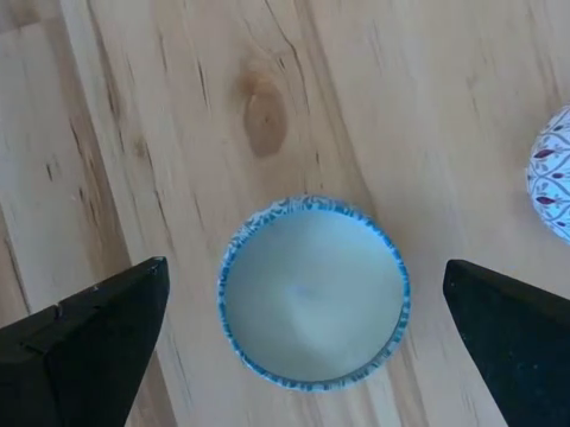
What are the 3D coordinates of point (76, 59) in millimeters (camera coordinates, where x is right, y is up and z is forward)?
(-82, 60, 148)

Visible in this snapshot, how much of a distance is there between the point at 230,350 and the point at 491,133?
135mm

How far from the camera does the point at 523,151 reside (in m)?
0.156

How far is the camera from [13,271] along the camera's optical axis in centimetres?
14.9

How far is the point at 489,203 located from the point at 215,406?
0.138 m

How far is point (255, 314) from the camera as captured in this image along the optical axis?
12.3 cm

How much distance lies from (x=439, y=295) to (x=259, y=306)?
7.8 cm

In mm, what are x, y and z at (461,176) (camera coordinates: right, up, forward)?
(70, 15, 155)

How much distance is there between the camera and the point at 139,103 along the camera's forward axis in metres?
0.149

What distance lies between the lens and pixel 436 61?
15.4 centimetres

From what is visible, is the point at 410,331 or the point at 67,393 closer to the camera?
the point at 67,393

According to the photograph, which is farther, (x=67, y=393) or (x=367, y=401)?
(x=367, y=401)

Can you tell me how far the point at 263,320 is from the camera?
0.405ft

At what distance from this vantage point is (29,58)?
0.147 m

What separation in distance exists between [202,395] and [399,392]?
0.263ft

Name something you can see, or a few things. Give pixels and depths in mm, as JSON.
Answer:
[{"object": "patterned tealight cup", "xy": [314, 292], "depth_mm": 126}]

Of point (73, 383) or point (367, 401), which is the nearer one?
point (73, 383)

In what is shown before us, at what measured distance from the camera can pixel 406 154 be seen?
0.506 ft
